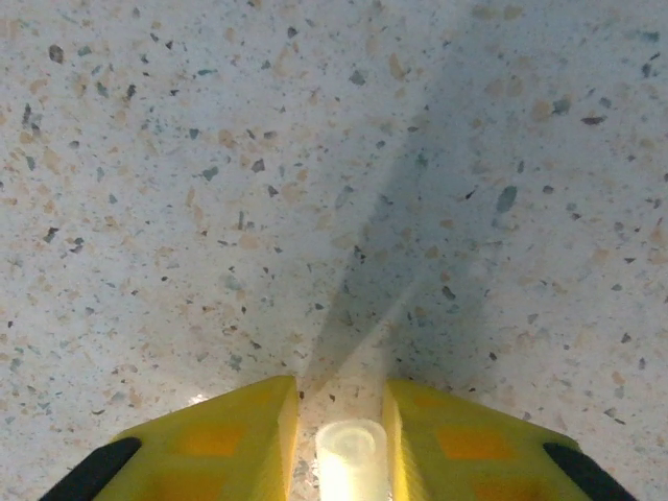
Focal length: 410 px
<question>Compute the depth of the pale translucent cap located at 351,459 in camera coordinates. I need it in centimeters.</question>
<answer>8.7 cm</answer>
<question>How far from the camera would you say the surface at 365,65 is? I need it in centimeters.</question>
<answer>8.0 cm</answer>
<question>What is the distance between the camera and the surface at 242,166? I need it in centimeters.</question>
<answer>8.7 cm</answer>
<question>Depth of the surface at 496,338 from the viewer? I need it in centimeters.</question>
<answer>8.7 cm</answer>
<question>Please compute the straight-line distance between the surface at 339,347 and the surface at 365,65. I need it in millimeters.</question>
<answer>60 mm</answer>
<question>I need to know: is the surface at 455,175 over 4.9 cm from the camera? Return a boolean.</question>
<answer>true</answer>
